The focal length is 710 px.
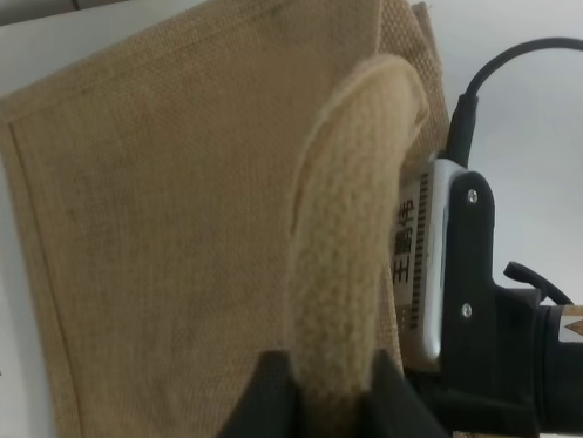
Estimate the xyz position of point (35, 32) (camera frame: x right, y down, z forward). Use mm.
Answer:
(-163, -119, 460)

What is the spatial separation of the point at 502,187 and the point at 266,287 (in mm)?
165

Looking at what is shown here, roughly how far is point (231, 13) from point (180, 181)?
0.290 feet

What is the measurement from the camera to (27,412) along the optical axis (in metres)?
0.429

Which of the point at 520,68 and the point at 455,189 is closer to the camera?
the point at 455,189

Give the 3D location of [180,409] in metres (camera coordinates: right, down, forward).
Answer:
(-0.058, 0.099, 0.372)

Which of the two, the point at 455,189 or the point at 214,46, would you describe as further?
the point at 214,46

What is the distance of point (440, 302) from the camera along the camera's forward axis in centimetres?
24.2

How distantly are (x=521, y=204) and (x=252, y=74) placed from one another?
18.3cm

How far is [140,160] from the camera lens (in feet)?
1.256

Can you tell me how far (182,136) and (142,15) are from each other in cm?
14.0

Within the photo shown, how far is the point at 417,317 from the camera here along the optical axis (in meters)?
0.242

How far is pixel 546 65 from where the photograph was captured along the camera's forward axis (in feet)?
1.430

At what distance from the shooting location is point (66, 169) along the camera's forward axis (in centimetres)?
40.7

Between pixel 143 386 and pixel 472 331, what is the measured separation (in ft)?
0.689

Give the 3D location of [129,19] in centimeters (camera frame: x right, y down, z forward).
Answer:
(-10.4, -12.9, 46.4)

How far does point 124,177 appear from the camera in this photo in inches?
15.32

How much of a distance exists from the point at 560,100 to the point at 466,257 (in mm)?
230

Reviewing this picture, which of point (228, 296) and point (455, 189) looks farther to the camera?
point (228, 296)

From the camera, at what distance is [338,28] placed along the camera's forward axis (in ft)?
1.035

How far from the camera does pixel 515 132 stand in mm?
429
